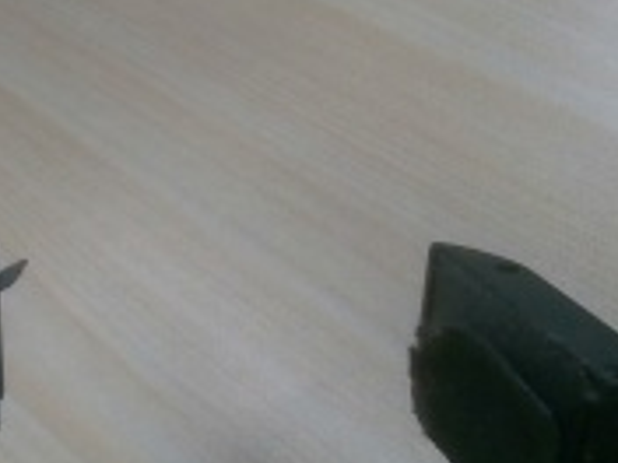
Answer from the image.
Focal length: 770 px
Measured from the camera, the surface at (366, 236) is 0.178 metres away.
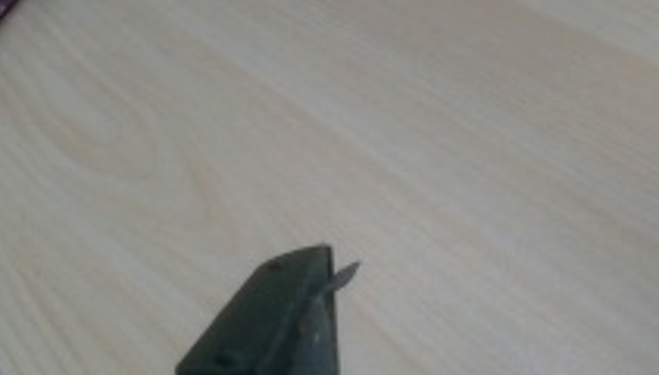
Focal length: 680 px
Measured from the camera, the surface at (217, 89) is 0.241 metres away.
